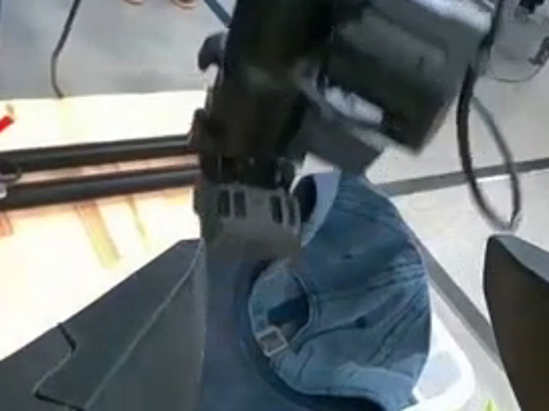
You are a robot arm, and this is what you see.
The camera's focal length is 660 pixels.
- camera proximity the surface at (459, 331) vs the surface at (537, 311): The surface at (537, 311)
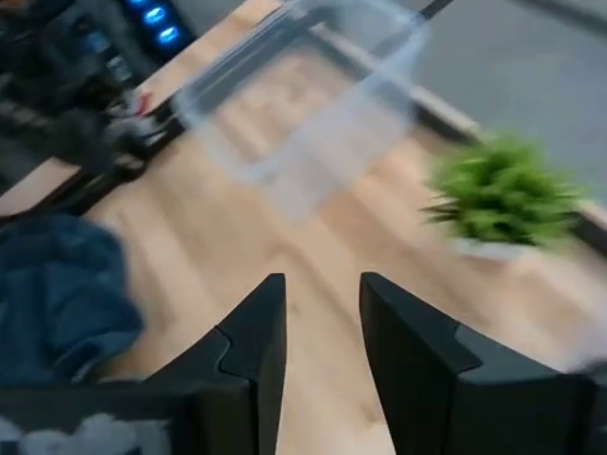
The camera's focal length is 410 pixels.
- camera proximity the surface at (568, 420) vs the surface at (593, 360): The surface at (568, 420)
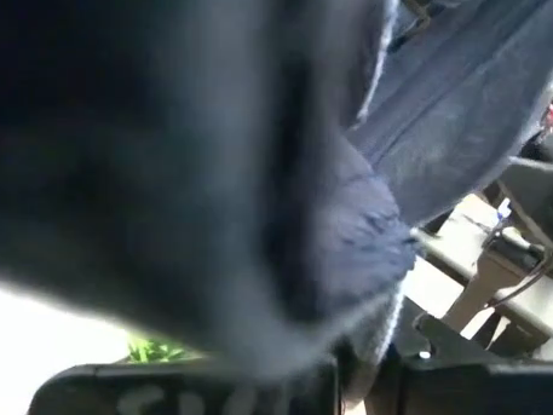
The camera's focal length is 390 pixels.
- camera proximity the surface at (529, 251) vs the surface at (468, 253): The surface at (529, 251)
